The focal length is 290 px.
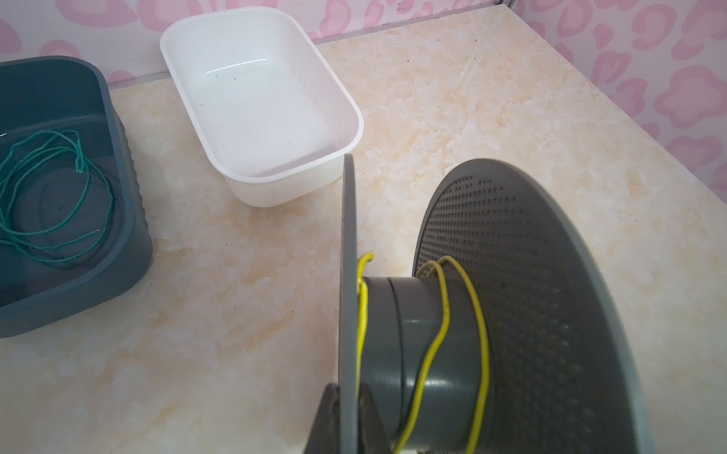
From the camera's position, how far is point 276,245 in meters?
0.299

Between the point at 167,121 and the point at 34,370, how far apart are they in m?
0.267

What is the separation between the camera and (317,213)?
325 mm

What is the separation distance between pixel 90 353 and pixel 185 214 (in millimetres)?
139

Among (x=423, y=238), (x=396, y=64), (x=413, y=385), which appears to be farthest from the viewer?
(x=396, y=64)

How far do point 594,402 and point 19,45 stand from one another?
550 millimetres

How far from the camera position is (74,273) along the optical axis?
0.813 feet

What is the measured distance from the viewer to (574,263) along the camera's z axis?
0.266ft

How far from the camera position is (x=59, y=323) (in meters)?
0.229

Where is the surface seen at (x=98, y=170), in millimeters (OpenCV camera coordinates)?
(-282, -56, 288)

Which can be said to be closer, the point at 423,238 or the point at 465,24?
the point at 423,238

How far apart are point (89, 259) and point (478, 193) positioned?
339 millimetres

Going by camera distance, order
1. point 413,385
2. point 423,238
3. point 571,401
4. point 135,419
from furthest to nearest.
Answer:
1. point 135,419
2. point 423,238
3. point 413,385
4. point 571,401

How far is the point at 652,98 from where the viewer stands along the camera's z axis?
1.776ft

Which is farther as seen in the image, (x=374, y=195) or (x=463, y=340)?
(x=374, y=195)

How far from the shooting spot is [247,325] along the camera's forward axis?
0.848ft

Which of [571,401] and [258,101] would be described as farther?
[258,101]

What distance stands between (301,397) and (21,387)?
0.221m

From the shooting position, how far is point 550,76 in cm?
53.8

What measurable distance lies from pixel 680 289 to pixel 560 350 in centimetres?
44.6

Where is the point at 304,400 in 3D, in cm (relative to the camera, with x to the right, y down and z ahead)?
(-5.2, 14.2, 24.1)

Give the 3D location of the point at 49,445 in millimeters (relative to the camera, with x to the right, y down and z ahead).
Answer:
(-237, 155, 194)

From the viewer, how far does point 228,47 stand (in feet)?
1.234
